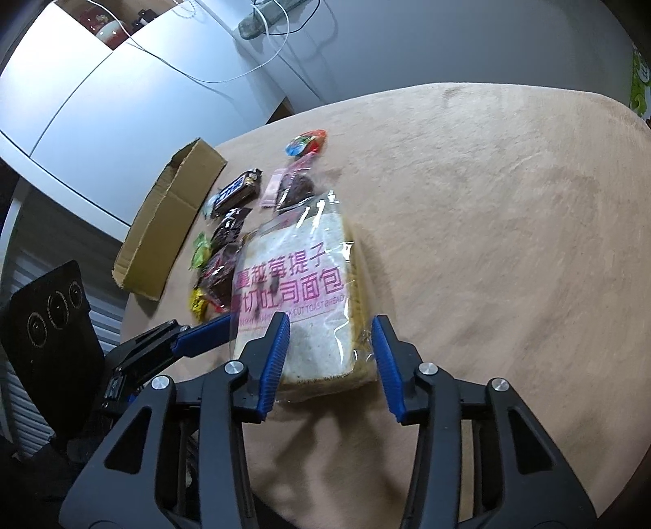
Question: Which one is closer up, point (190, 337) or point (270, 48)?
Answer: Point (190, 337)

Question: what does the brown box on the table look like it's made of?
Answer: Cardboard

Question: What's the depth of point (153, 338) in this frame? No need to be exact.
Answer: 15 centimetres

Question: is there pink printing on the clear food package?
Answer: Yes, it has pink printing on it.

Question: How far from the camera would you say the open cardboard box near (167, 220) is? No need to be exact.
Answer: 30 centimetres

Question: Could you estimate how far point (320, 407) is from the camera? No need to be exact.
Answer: 14 centimetres

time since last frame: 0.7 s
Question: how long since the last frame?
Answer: 0.7 s

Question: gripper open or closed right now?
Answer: The gripper is open.

